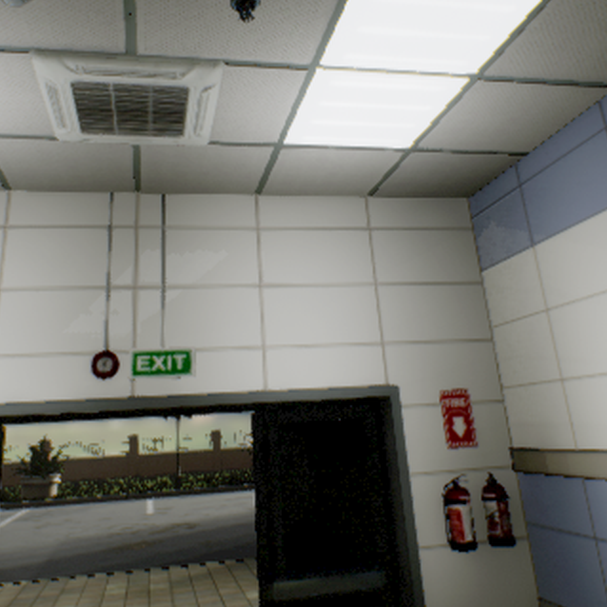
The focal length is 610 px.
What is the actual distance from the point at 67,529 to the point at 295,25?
1562cm

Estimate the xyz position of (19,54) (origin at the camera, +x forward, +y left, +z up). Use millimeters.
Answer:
(2925, 1475, 1295)

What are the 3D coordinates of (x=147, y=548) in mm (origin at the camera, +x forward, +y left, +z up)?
(12460, 3024, -4553)

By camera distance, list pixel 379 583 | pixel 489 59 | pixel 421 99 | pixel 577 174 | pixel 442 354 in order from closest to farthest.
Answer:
pixel 489 59 < pixel 421 99 < pixel 577 174 < pixel 379 583 < pixel 442 354

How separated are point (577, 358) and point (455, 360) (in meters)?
1.09

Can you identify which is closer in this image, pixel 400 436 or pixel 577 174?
pixel 577 174

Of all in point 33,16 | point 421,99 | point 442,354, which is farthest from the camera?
point 442,354

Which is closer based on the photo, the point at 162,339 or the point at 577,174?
the point at 577,174

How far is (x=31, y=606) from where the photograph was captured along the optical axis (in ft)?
28.2

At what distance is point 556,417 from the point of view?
4691 mm

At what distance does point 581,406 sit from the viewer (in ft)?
14.5

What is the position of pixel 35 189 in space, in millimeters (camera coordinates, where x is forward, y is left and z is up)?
(4668, 2142, 923)

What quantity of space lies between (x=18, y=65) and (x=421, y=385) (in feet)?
12.5

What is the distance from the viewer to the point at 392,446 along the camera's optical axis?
508cm

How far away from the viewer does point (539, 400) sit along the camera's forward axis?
16.0 feet

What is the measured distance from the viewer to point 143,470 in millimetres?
34075

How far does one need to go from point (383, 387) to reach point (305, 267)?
1.14 metres

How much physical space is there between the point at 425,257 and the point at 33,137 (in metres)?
3.35

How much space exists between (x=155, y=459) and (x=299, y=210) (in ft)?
103

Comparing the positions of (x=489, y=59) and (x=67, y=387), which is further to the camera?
(x=67, y=387)

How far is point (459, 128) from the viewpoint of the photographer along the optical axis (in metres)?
4.17

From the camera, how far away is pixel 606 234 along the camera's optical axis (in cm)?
402

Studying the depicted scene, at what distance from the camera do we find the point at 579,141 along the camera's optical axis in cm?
417
